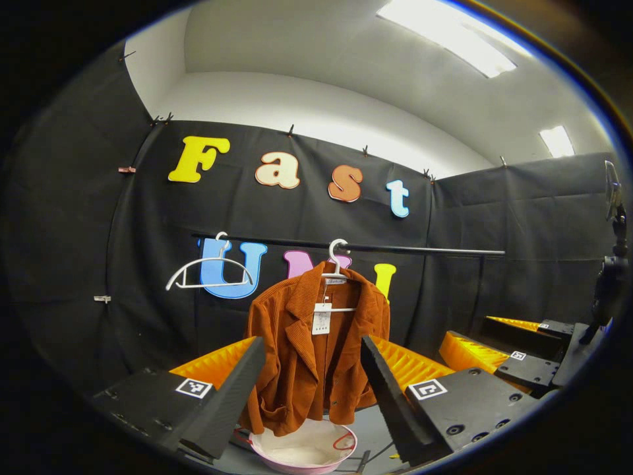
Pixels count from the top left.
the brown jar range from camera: brown jar not found
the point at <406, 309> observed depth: 113.6 cm
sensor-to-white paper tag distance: 46.4 cm
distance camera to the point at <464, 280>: 89.2 cm
